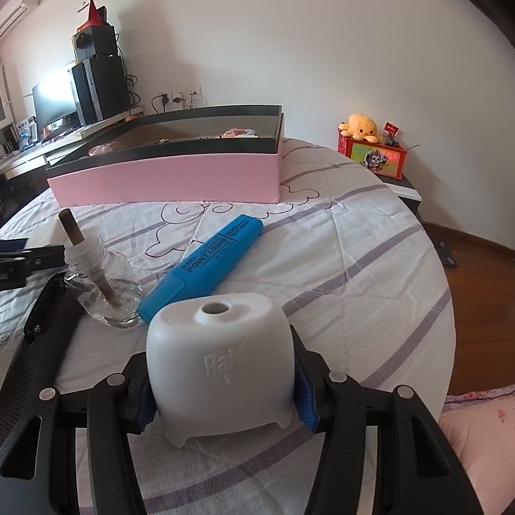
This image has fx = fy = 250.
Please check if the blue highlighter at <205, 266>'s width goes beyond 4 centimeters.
No

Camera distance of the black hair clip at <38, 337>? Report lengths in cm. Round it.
11 centimeters

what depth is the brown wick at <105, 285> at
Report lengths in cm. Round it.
12 centimeters

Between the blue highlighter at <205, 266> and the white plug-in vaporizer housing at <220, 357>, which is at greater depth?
The blue highlighter

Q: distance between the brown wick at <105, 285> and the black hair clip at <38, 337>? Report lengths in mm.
59 millimeters

